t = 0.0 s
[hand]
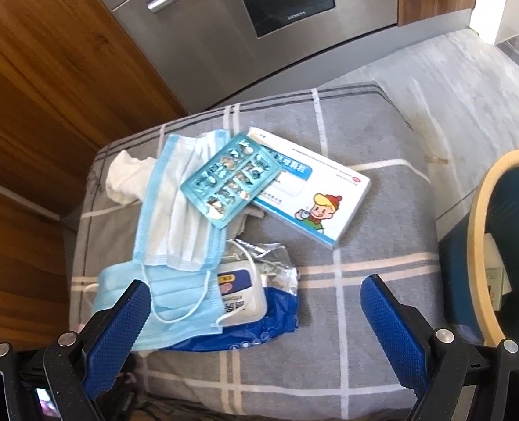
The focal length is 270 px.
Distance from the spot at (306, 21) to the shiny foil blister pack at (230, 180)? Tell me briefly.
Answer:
42.8 centimetres or so.
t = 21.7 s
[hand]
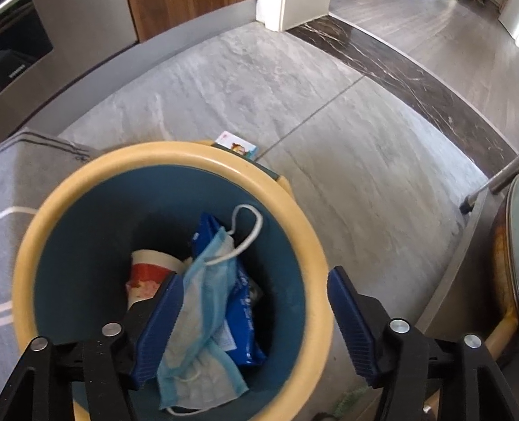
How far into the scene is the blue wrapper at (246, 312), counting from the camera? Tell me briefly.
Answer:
Estimated at 24.7 centimetres.
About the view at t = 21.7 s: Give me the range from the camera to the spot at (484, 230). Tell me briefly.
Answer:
Around 36.4 centimetres.
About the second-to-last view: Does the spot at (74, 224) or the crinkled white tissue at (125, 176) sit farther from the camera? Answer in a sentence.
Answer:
That's the spot at (74, 224).
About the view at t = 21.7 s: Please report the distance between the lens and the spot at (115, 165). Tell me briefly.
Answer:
Looks like 21.0 centimetres.
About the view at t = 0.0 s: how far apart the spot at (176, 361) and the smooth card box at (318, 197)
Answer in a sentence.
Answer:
I'd say 25.2 centimetres.
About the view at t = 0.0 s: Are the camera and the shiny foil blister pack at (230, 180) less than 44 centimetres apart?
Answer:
yes
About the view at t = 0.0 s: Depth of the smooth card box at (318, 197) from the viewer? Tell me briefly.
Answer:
Somewhere near 27.3 centimetres.
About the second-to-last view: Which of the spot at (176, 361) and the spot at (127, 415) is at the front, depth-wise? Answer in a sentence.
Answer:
The spot at (127, 415) is closer.
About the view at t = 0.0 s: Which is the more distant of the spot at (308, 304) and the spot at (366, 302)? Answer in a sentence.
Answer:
The spot at (308, 304) is further.
